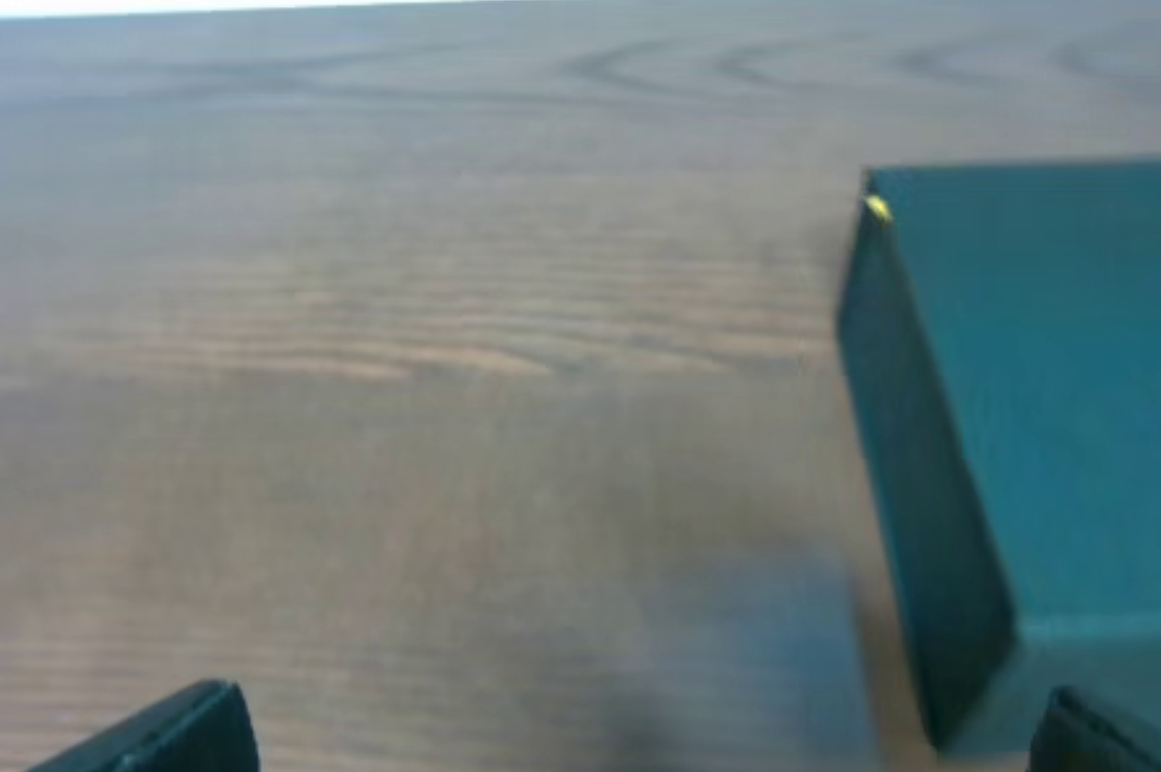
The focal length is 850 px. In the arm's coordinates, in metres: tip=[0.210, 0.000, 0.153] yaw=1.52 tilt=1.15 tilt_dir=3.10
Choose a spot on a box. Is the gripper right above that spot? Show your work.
Box: pixel (1154, 335)
Going straight down, the gripper lands: below the image
Error right in the image ≈ 0.149 m
Error up in the image ≈ 0.144 m
Image right, in the arm's axes = (cos(yaw), sin(yaw)) = (cos(1.52), sin(1.52)) = (0.051, 0.999)
Image up, in the arm's axes = (-sin(yaw), cos(yaw)) = (-0.999, 0.051)
Move = error right · image right + error up · image up = 0.149 · (0.051, 0.999) + 0.144 · (-0.999, 0.051) = (-0.136, 0.156) m
New position = tip + move = (0.210, 0.000) + (-0.136, 0.156) = (0.074, 0.156) m
Length of the move = √((-0.136)² + 0.156²) = 0.207 m
Lined up (within 0.02 m)? 0.207 ≥ 0.02, so no
